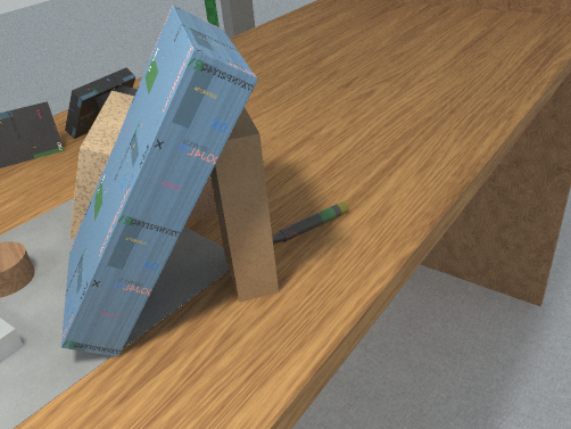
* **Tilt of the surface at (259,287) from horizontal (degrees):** 90
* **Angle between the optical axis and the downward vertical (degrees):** 56
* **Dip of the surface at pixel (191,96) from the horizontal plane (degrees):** 90
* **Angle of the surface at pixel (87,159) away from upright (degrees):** 0
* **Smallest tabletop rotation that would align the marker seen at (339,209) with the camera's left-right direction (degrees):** 33
